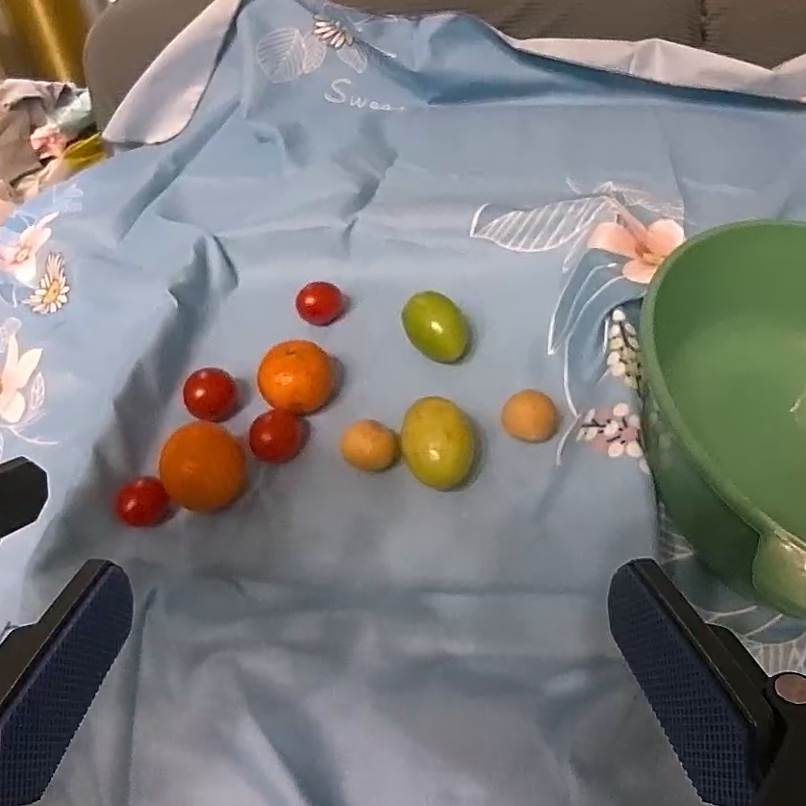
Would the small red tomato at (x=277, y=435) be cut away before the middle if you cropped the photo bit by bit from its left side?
yes
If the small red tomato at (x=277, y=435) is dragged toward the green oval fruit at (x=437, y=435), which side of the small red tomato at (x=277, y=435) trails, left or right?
left
